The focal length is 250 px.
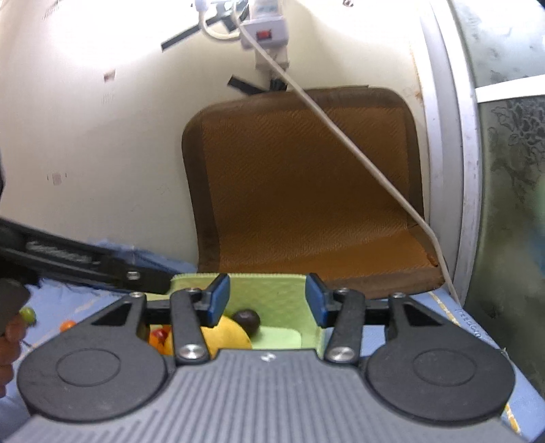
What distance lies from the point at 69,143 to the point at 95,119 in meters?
0.09

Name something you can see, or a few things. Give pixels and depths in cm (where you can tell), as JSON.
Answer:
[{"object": "yellow fruit", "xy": [224, 336], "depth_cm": 15.7}, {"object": "green fruit", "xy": [28, 314]}, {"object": "basket", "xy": [272, 300], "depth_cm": 24.3}, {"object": "dark plum", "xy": [248, 320], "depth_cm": 22.7}]

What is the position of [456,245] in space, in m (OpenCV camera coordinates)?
(0.340, 0.047, 0.360)

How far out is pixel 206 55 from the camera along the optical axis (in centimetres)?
35.8

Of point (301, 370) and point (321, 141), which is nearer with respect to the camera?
point (301, 370)

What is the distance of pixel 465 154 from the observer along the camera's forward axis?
0.31 m

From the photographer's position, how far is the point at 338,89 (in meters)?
0.34

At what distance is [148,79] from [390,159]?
440 millimetres

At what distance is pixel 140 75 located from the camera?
0.37 m

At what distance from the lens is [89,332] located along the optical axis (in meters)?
0.06

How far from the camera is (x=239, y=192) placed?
0.39m

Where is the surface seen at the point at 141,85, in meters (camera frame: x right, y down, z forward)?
(-0.228, -0.243, 0.376)

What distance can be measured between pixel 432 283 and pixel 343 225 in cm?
17.2

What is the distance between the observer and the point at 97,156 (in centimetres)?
41.6

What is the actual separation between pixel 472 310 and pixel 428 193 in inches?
9.28

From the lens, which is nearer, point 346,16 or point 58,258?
point 58,258

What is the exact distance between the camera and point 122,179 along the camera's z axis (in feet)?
1.39

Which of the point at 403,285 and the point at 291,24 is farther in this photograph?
the point at 291,24
